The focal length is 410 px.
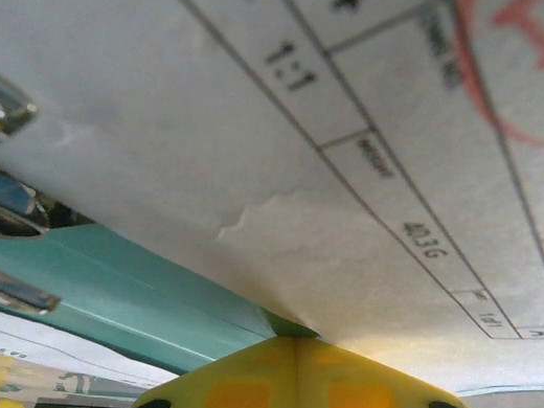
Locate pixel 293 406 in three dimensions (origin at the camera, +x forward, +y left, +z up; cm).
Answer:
(6.2, -0.3, -3.1)

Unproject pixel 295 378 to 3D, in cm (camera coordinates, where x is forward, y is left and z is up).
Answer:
(7.0, -0.4, -3.0)

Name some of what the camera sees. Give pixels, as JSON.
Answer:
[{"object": "raised white sheet", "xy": [379, 112]}]

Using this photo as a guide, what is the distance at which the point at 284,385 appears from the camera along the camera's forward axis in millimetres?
68

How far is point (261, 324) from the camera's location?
90mm

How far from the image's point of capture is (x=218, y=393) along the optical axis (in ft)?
0.223

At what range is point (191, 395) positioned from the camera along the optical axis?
0.065 m

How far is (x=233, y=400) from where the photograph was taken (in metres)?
0.067

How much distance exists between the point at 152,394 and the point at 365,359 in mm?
38

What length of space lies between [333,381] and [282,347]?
15mm

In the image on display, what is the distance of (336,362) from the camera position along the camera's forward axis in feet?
0.247

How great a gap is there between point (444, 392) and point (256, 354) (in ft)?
0.112

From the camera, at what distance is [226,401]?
0.067 metres

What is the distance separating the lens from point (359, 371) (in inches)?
2.82
